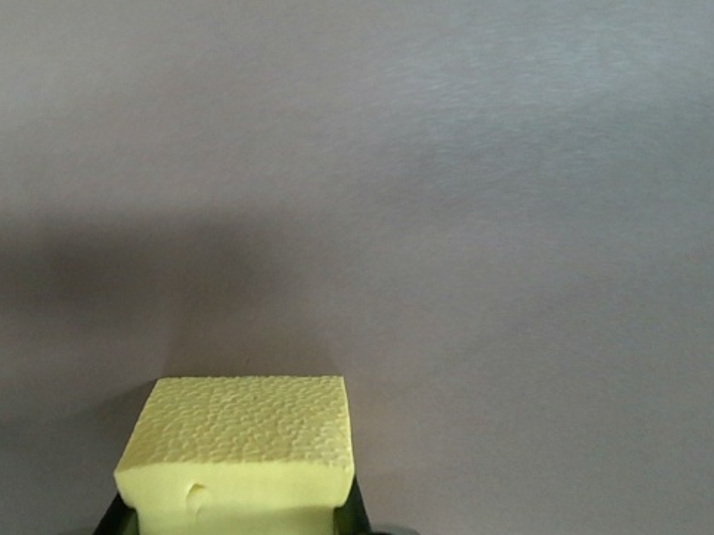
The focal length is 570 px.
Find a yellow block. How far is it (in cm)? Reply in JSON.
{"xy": [234, 471], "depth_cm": 12.8}
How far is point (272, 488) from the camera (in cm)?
12.9
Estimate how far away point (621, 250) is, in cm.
17.5
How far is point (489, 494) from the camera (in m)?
0.193
